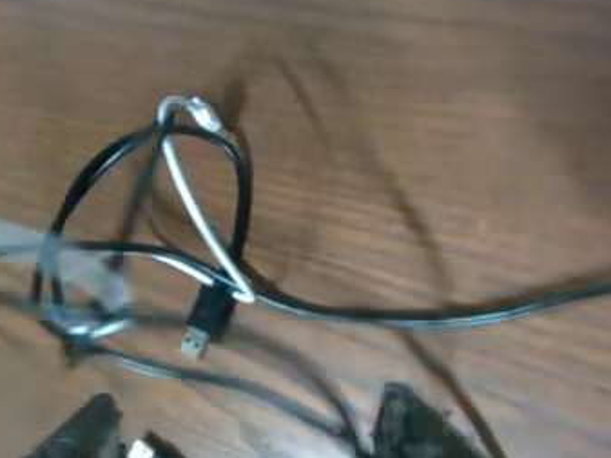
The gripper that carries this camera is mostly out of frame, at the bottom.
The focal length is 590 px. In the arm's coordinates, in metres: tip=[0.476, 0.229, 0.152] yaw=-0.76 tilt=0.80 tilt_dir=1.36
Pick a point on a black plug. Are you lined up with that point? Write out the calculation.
Black plug: pixel (213, 306)
Spot straight below the gripper: (427, 408)
Error right in the image ≈ -0.096 m
Error up in the image ≈ 0.044 m
Image right, in the arm's axes = (cos(yaw), sin(yaw)) = (cos(-0.76), sin(-0.76)) = (0.725, -0.689)
Image up, in the arm's axes = (-sin(yaw), cos(yaw)) = (0.689, 0.725)
Move = error right · image right + error up · image up = -0.096 · (0.725, -0.689) + 0.044 · (0.689, 0.725) = (-0.039, 0.098) m
Goal = tip + move = (0.476, 0.229) + (-0.039, 0.098) = (0.437, 0.327) m
Distance to move = √((-0.039)² + 0.098²) = 0.105 m
Lined up (within 0.02 m)? 0.105 ≥ 0.02, so no
